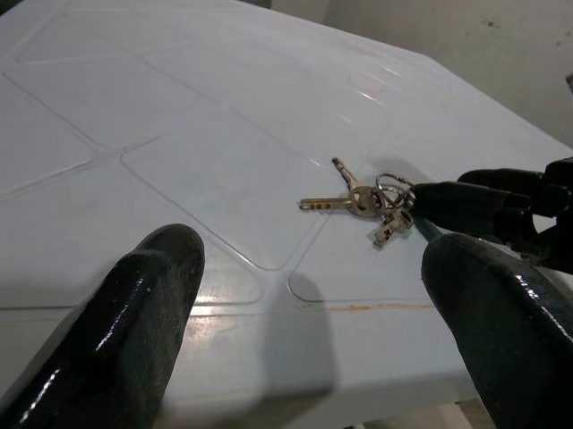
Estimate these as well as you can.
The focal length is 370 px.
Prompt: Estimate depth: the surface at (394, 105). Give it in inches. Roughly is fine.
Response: Roughly 18 inches from the viewpoint.

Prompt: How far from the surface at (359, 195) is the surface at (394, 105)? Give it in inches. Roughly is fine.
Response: roughly 11 inches

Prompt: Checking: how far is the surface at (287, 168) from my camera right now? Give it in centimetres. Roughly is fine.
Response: Roughly 24 centimetres.

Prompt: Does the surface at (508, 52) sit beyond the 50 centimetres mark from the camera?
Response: Yes.

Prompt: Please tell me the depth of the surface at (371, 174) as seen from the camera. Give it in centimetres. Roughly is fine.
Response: That's 27 centimetres.

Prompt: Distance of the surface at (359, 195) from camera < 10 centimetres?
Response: No.

